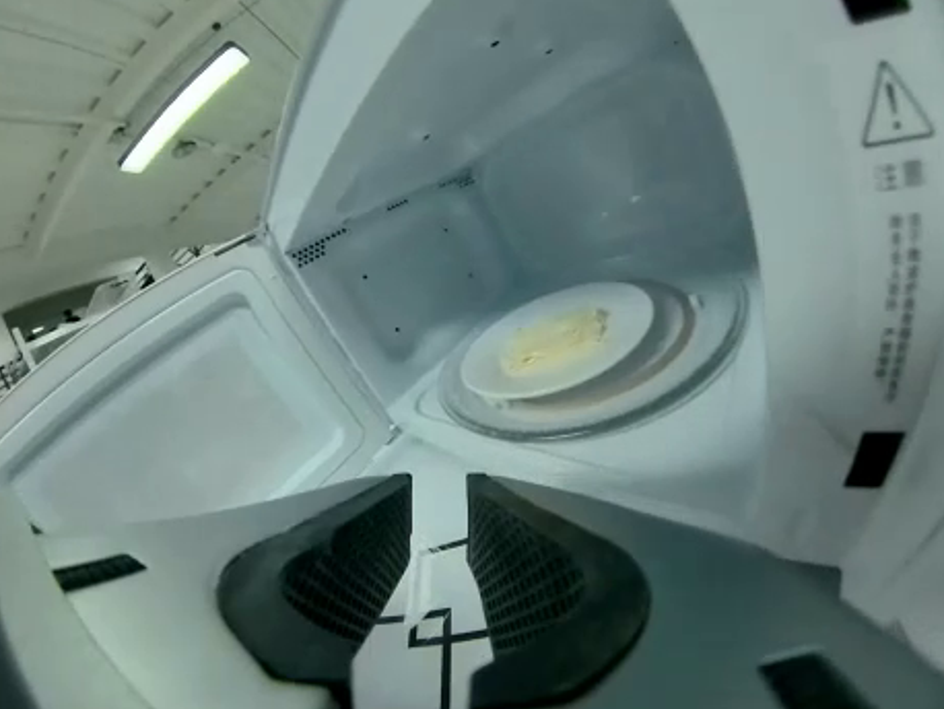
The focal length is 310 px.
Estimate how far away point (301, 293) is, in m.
0.252
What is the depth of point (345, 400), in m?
0.272
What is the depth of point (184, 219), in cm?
325.9
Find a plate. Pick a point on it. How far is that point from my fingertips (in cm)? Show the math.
Where the fingertips would meet: at (425, 476), depth: about 10.7 cm
Plate: at (561, 341), depth: about 20.7 cm
Ahead = object depth - fingertip depth = 20.7 - 10.7 = 10.0 cm
Right of the fingertips: about 8.7 cm
Down from the fingertips: about -4.5 cm
Straight-line distance = sqrt(ahead^2 + right^2 + down^2) = sqrt(10.0^2 + 8.7^2 + (-4.5)^2) = 14.0 cm
